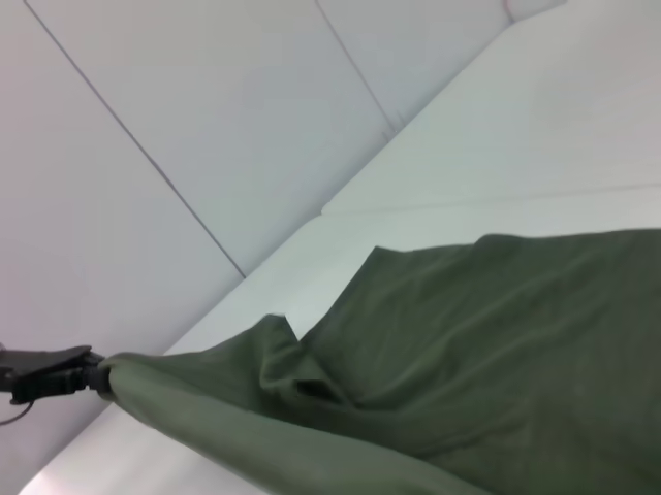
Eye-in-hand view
> in the picture how much farther away the surface at (131, 342) is than the surface at (472, 284)
Tell me briefly.
Estimated 369 mm.
> closer to camera: the surface at (354, 380) or the surface at (67, 34)? Tell me briefly.
It's the surface at (354, 380).
> Could you estimate how much farther the surface at (337, 193) is from the camera than the surface at (196, 337)? Tell me briefly.
Close to 156 mm.
> how far away is the surface at (472, 284) from the surface at (196, 337)
Tell me briefly.
About 481 mm.
> If I drew a straight line from the surface at (337, 193) to the surface at (545, 250), how long would it be? Tell me briefly.
Roughly 560 mm in a straight line.
